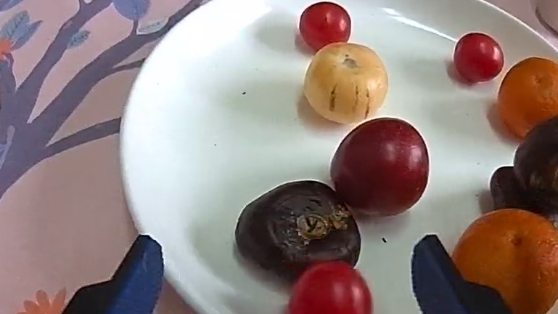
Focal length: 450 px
**Question:** To drag the red apple toward the middle of the image, which side of it do you hold, left or right?
1) left 2) right
**Answer:** 1)

**Question:** Were the photo printed and hung upside down on a wall, which of the red tomato at (330, 304) or the red apple would be seen nearer the ceiling?
1) the red apple 2) the red tomato
**Answer:** 2)

**Question:** Which side of the image has the red apple in it, left or right?
1) right 2) left
**Answer:** 1)

